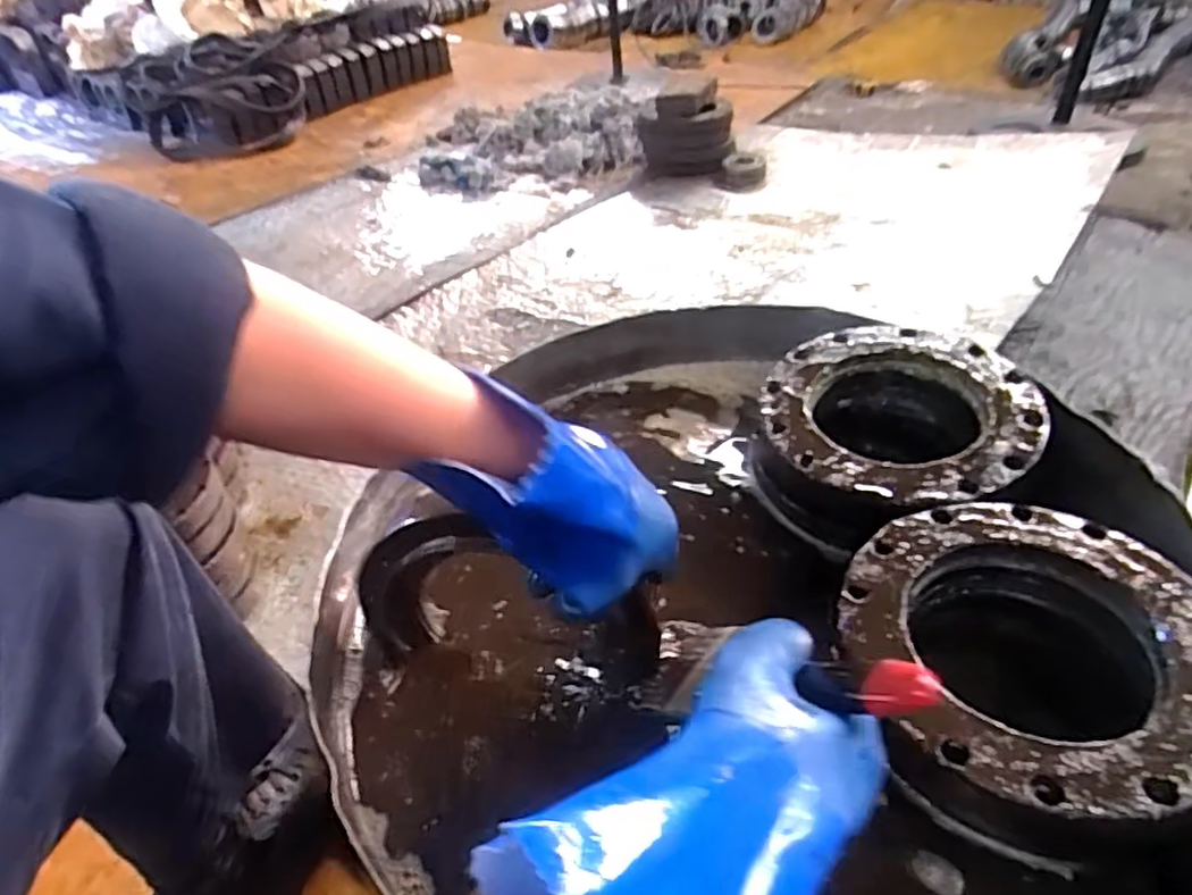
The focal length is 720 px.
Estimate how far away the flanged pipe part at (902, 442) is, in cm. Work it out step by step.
Endpoints: (751, 444), (1047, 442)
True size ≈ 23.9 cm
Size in the image = √((1047 − 751)² + (444 − 442)²) = 296 px
Distance from the camera = focal length × true size / size in the image = 720 × 23.9 / 296 = 58.1 cm
